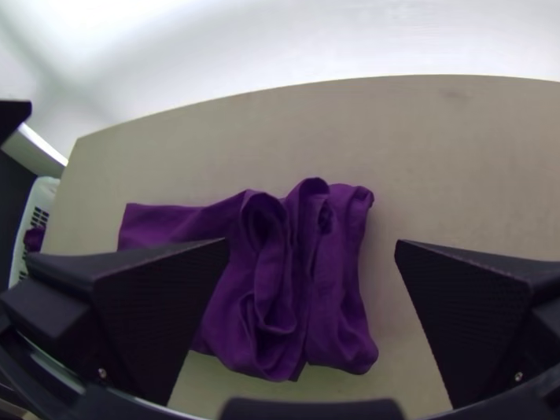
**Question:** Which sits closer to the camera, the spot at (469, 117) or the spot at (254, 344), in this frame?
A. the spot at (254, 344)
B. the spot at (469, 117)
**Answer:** A. the spot at (254, 344)

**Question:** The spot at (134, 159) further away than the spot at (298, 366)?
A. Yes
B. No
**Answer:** A. Yes

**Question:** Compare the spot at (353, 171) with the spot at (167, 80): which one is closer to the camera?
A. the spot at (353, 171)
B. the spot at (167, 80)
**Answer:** A. the spot at (353, 171)

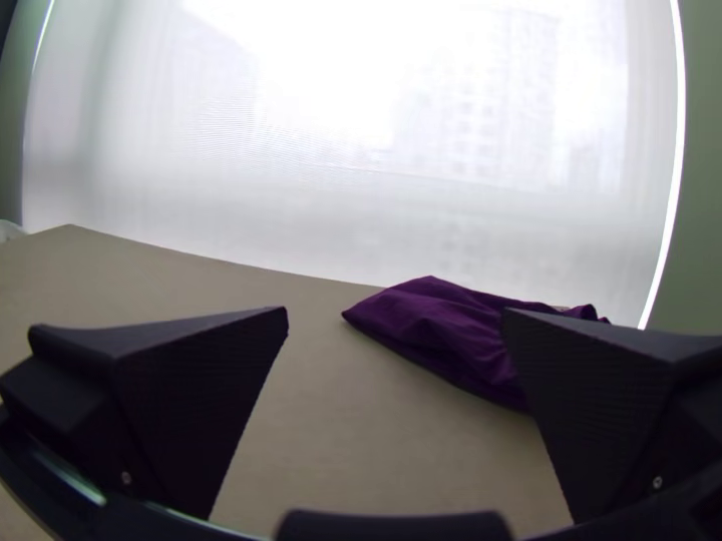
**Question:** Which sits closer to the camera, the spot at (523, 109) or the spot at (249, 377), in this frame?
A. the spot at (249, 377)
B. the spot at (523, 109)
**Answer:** A. the spot at (249, 377)

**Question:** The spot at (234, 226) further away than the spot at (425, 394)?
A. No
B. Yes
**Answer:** B. Yes

